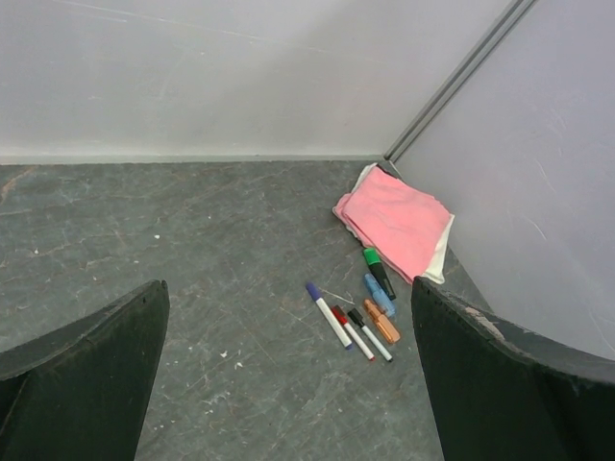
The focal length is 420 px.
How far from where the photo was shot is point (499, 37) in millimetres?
847

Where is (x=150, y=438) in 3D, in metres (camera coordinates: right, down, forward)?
(-0.177, 0.235, 0.459)

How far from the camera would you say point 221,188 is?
73.4 centimetres

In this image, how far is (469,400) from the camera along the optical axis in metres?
0.098

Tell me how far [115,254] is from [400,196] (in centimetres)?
58.8

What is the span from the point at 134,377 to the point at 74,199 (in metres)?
0.567

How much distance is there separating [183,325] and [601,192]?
74.3cm

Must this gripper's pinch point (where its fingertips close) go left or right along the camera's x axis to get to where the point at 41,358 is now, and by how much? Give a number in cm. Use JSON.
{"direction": "left", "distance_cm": 4.3}

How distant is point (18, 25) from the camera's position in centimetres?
46.3

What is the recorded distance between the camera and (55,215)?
56.1 centimetres

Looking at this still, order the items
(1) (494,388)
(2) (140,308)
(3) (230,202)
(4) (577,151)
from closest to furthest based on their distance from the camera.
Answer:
(1) (494,388) < (2) (140,308) < (3) (230,202) < (4) (577,151)

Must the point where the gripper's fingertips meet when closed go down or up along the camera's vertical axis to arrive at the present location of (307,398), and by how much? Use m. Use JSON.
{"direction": "down", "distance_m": 0.215}

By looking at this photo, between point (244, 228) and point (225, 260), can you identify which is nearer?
point (225, 260)

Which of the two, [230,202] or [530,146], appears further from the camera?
[530,146]

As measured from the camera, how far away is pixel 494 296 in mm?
927

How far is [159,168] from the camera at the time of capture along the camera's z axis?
2.288 feet

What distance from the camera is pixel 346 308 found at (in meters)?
0.705

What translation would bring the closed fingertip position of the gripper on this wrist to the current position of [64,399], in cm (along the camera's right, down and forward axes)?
(-4.0, 1.3, -7.2)

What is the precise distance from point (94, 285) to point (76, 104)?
261 millimetres

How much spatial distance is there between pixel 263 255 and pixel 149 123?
28.4cm

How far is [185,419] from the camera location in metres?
0.488

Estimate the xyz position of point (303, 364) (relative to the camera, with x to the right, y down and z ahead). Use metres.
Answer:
(-0.007, 0.195, 0.604)

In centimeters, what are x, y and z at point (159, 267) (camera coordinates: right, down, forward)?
(-21.2, 5.3, 59.0)

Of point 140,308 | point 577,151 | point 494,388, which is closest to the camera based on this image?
point 494,388

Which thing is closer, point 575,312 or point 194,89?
point 194,89

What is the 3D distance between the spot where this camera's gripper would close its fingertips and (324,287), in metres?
0.567

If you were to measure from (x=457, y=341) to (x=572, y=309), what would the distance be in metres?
0.856
